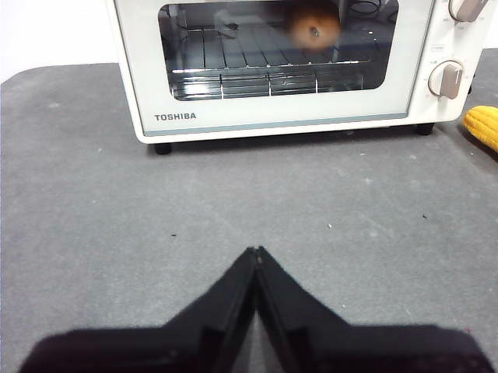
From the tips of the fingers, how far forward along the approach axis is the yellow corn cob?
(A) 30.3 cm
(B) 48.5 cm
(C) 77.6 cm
A
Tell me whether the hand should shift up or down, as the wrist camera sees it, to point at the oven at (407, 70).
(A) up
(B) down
A
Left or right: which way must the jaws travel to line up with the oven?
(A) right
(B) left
A
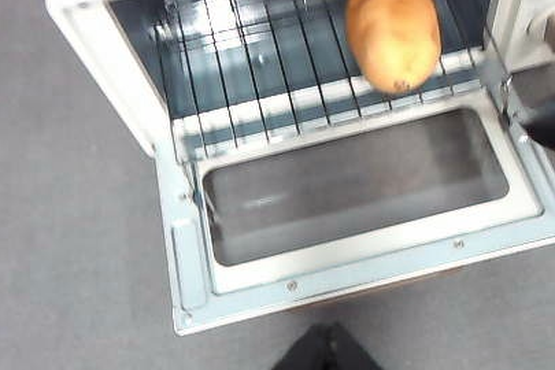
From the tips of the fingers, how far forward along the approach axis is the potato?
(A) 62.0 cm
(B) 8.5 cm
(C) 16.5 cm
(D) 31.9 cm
D
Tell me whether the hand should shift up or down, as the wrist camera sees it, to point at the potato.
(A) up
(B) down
A
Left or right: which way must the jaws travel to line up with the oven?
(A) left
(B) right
A
